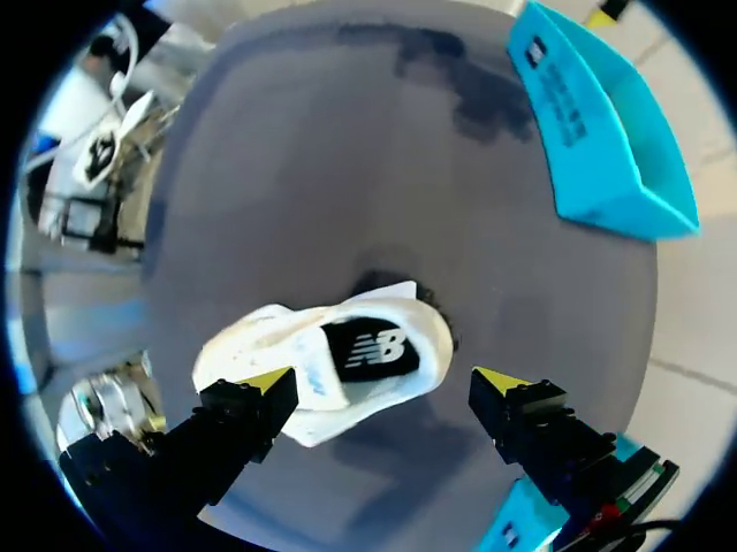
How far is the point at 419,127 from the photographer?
25.1 centimetres

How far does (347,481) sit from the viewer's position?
259 millimetres

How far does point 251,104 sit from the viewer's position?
0.827ft

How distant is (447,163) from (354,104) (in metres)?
0.147

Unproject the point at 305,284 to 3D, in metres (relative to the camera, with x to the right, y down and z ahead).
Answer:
(-0.086, 0.002, 0.255)

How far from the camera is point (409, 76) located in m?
0.249

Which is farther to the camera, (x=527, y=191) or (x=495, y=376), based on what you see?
(x=527, y=191)

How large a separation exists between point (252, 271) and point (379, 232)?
0.508ft

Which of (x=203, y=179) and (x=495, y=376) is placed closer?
(x=495, y=376)

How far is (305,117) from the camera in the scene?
0.252 meters

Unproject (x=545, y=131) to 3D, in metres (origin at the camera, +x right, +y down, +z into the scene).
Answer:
(0.225, -0.212, 0.234)

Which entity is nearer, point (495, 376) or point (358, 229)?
point (495, 376)

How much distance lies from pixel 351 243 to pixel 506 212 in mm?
182

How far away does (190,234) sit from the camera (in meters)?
0.255

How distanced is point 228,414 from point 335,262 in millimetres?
204

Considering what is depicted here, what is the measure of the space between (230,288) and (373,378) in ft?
0.665

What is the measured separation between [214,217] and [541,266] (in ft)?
1.382

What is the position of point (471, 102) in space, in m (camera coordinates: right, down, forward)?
(0.119, -0.247, 0.249)

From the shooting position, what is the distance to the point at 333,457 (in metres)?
0.258

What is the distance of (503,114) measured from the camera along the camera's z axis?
0.814 ft

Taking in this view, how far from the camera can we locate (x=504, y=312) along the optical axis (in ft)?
0.829
